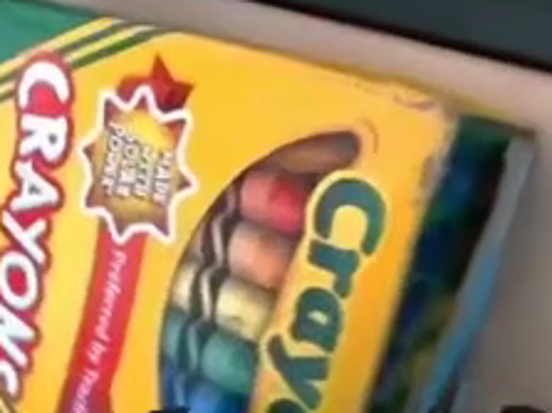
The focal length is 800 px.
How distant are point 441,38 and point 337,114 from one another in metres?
0.03

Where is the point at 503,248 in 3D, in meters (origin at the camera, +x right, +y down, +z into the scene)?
(0.030, 0.006, 0.107)

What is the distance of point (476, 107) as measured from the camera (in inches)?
4.37

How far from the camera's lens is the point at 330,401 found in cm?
9.3

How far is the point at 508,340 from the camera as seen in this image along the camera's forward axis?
0.349 feet

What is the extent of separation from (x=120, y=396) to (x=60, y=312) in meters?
0.02

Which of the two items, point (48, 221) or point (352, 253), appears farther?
point (48, 221)

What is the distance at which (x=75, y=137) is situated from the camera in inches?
4.64

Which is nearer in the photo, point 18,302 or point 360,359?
point 360,359

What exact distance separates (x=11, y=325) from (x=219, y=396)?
0.138ft

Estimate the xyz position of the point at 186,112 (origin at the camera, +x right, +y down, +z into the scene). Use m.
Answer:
(-0.012, -0.012, 0.107)

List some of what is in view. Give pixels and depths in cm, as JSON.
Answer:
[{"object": "yellow-green crayon box", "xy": [196, 315], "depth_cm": 10.5}]

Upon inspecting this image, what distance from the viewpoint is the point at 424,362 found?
9.6 cm

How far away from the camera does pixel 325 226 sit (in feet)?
0.31

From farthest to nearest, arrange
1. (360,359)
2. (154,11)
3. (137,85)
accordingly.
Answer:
(154,11) > (137,85) > (360,359)

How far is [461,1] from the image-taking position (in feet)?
0.37

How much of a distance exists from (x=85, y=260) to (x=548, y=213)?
65mm

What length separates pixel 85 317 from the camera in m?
0.12
